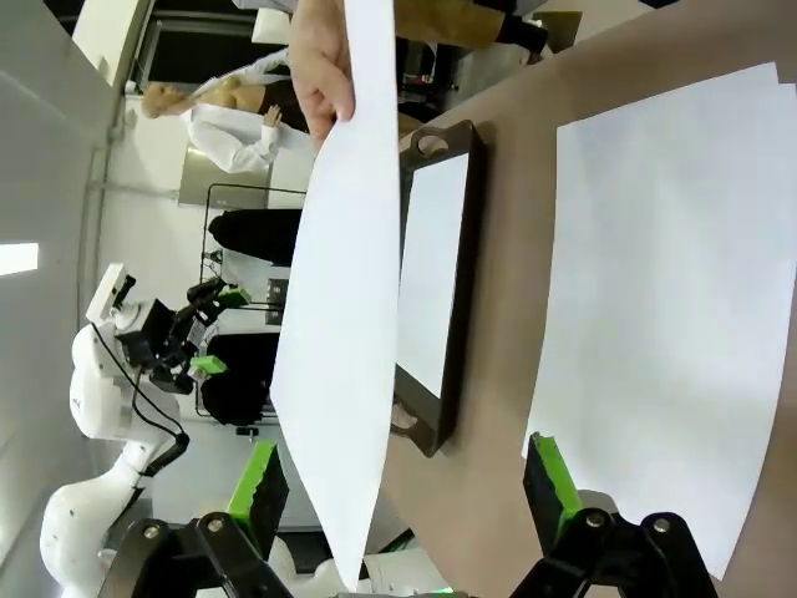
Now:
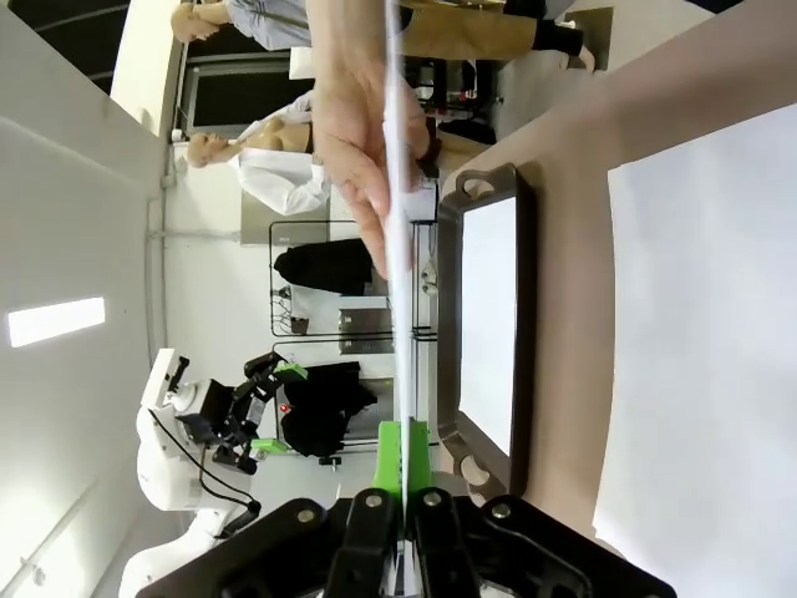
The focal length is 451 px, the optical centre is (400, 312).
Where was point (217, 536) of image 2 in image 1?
[142, 472]
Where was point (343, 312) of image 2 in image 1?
[272, 281]
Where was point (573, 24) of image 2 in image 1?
[540, 23]
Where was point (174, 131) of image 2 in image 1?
[129, 83]
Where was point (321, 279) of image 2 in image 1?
[254, 246]
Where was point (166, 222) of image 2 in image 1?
[108, 174]
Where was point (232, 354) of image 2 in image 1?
hidden
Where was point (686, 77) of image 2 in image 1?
[639, 51]
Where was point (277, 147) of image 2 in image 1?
[230, 105]
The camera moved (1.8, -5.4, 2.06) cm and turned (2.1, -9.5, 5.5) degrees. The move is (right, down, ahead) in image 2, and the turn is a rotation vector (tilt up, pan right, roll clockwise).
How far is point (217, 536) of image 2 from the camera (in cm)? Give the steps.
Match in image 1: (142, 472)
Lens distortion: too large to triangulate
Depth ≈ 64.8 cm
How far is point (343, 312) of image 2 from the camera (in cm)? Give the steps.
Match in image 1: (272, 281)
Lens distortion: small
With the camera's turn undone = (272, 281) rotated by (-2.1, 9.5, -5.5) degrees = (348, 307)
Disparity in x = 348 − 343 = 5 px, too small to triangulate
Depth ≈ 421.5 cm
